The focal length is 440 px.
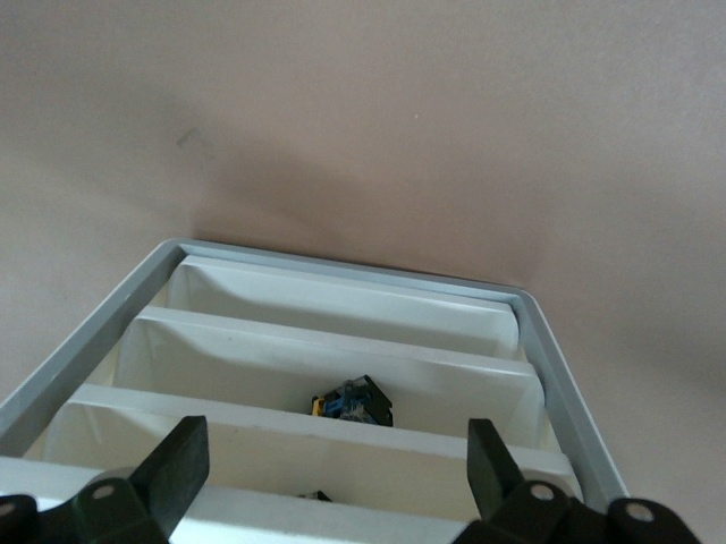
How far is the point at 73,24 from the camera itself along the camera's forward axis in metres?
0.272

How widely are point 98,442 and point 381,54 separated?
0.264 m

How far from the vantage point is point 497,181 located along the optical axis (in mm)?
297

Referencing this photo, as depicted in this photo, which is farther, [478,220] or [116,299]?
[478,220]

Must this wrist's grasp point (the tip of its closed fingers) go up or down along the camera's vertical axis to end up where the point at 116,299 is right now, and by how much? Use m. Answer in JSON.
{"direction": "up", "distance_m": 0.048}

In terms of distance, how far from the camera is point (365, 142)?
0.959 feet

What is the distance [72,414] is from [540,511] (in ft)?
0.690

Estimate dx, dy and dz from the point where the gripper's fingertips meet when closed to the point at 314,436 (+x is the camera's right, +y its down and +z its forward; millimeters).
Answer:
(-15, 15, 48)

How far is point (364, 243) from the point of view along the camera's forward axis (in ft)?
1.089

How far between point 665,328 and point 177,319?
361mm

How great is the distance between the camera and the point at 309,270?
0.333 metres

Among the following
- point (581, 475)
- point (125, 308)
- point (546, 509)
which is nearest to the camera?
point (546, 509)

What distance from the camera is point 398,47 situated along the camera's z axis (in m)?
0.261

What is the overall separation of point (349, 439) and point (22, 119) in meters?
0.316

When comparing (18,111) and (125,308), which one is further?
(18,111)

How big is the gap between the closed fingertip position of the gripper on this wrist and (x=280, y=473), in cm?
8.7

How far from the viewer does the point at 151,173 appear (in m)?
0.319

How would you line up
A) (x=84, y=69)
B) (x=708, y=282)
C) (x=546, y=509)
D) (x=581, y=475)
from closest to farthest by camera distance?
(x=546, y=509), (x=581, y=475), (x=84, y=69), (x=708, y=282)

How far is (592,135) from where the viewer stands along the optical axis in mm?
276

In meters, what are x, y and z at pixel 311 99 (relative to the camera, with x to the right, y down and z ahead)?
(-0.035, -0.114, 0.281)

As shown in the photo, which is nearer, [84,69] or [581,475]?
[581,475]

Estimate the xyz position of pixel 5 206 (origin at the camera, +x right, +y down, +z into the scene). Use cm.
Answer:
(-28.7, -5.6, 34.7)

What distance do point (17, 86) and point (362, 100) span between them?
234 mm

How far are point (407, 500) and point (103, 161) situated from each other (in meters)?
0.307

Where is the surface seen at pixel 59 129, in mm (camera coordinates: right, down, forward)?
(-217, -104, 309)

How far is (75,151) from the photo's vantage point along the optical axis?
1.035ft

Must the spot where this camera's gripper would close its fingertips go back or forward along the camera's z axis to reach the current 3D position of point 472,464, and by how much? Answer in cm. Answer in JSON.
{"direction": "back", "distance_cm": 1.9}
